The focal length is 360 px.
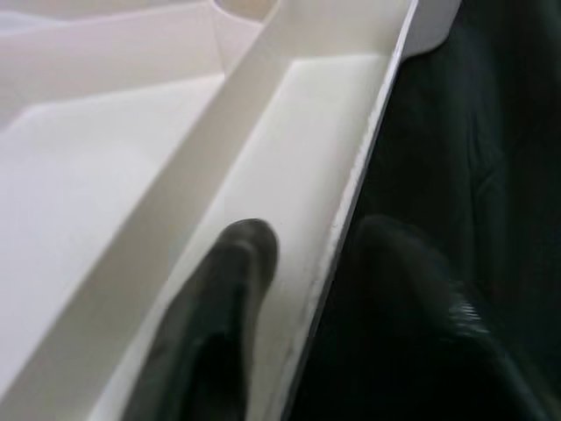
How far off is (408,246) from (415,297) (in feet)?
0.034

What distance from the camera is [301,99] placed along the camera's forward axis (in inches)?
7.40

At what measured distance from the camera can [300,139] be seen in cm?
17.0

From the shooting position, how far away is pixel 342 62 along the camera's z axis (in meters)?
0.199

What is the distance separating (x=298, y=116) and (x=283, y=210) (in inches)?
2.49

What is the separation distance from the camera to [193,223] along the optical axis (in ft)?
0.462

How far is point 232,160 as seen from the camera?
0.165 m

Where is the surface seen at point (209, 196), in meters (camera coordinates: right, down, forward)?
(-0.032, -0.006, 0.151)

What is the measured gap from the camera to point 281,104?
0.189m

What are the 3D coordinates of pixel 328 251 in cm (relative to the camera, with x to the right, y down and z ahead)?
(1.0, 1.0, 8.2)

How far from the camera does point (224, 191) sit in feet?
0.513

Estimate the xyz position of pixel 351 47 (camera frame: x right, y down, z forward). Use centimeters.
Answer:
(3.7, -9.1, 19.9)

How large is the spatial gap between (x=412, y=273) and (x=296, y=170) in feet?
0.305

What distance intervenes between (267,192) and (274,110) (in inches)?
2.27

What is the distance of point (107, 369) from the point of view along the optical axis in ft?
0.350

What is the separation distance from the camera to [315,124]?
0.174 m
